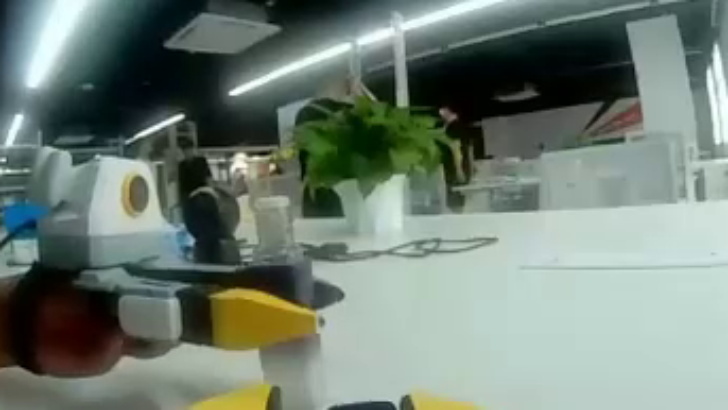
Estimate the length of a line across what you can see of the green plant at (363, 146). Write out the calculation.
True size ≈ 31.3 cm
Edge pixels: (307, 168), (434, 119)
Size in pixels = sqrt((434 - 307)^2 + (168 - 119)^2) = 136 px
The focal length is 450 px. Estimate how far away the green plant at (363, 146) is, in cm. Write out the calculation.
Depth = focal length * true size / size in pixels = 450 * 31.3 / 136 = 103.6 cm
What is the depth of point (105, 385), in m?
0.25
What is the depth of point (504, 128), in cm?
593.6
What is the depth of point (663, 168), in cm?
115.5
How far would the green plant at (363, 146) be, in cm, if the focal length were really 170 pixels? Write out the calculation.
Depth = focal length * true size / size in pixels = 170 * 31.3 / 136 = 39.1 cm
